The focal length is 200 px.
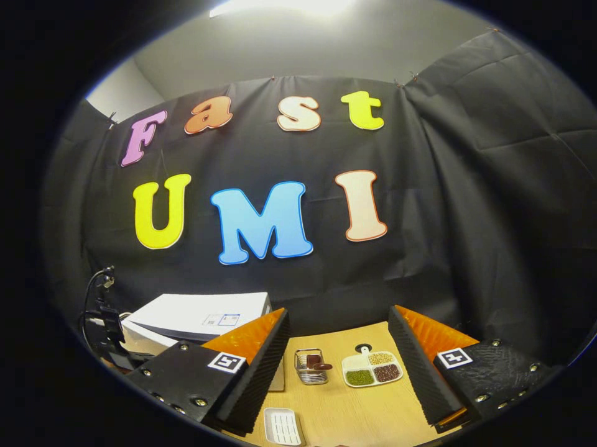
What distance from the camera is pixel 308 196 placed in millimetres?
701

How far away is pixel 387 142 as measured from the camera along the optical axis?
71.6 centimetres

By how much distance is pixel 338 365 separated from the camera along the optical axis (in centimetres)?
41.6

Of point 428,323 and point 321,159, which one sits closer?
point 428,323

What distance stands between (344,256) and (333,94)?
831 millimetres

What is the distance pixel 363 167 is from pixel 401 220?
0.896ft

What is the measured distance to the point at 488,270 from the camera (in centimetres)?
42.2

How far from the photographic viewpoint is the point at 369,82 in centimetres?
75.1

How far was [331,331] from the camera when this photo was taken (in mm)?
627

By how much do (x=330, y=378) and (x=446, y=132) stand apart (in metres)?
1.041

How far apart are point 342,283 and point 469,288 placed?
483 millimetres

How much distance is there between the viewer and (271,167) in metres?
0.697

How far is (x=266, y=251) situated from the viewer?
0.674 meters

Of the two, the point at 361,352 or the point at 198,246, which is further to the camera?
the point at 198,246

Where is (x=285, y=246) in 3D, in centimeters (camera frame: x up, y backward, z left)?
(-9.0, -67.8, 4.7)

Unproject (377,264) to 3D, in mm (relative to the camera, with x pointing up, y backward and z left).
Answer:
(-173, -672, -286)

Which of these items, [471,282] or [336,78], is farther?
[336,78]

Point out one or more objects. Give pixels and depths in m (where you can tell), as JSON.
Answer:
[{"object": "small metal basket", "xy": [311, 368], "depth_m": 0.355}, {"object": "white ridged tray", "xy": [283, 427]}]
